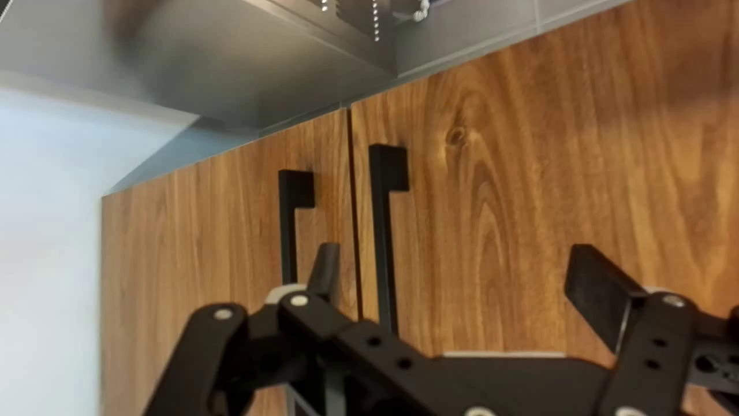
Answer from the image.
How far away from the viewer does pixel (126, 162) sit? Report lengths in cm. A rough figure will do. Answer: 79
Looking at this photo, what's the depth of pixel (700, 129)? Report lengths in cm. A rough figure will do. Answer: 21
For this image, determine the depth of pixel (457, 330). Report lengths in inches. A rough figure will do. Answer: 11
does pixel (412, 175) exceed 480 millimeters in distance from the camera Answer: no
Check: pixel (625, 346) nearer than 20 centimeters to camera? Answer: yes
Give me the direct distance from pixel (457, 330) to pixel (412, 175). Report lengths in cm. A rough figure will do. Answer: 12
